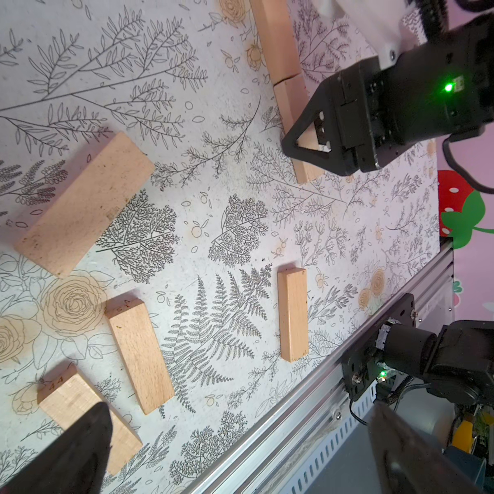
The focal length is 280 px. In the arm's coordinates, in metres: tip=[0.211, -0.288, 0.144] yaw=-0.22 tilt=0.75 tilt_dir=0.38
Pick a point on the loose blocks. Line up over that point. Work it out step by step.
Loose blocks: pixel (140, 355)
Spot straight below the gripper: (137, 325)
Offset right in the image ≈ 0.002 m
Offset up in the image ≈ -0.020 m
Image right, in the arm's axes = (cos(yaw), sin(yaw)) = (cos(-0.22), sin(-0.22)) = (0.976, -0.218)
Image up, in the arm's axes = (-sin(yaw), cos(yaw)) = (0.218, 0.976)
Move = offset right × image right + offset up × image up = 0.002 × (0.976, -0.218) + (-0.020) × (0.218, 0.976) = (-0.002, -0.020) m
Goal = tip + move = (0.211, -0.288) + (-0.002, -0.020) = (0.209, -0.308) m
Length of the move = √((-0.002)² + (-0.020)²) = 0.02010 m
Lined up to begin with (within 0.02 m)? 0.02010 ≥ 0.02, so no
